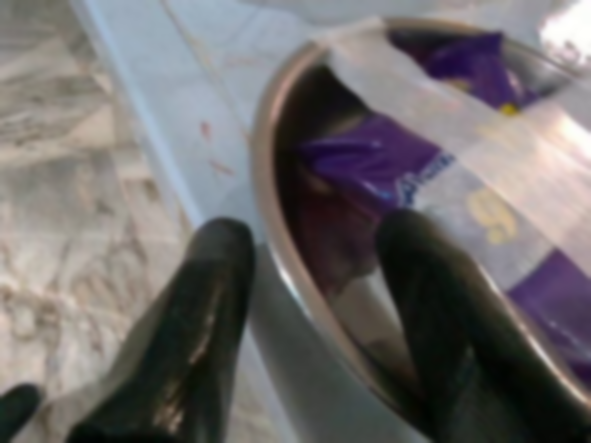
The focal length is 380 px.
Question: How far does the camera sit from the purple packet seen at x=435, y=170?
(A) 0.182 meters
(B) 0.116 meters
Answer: B

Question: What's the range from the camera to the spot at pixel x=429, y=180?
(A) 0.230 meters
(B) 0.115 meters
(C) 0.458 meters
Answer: B

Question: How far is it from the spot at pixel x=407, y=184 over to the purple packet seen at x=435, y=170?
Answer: 0.010 meters

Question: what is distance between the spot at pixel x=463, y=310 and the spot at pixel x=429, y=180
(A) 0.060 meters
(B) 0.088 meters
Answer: A

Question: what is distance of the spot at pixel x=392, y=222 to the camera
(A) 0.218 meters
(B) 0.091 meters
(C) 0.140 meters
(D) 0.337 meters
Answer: B

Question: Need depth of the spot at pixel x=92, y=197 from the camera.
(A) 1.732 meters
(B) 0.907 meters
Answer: B

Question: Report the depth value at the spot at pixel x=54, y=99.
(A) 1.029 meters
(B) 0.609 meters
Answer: A

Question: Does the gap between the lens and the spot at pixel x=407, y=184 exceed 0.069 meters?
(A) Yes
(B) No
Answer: A

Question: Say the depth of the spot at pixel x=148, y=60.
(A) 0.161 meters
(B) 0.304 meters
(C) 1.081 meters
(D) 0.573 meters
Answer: A

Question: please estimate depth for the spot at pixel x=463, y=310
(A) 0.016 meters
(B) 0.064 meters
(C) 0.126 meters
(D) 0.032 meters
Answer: B

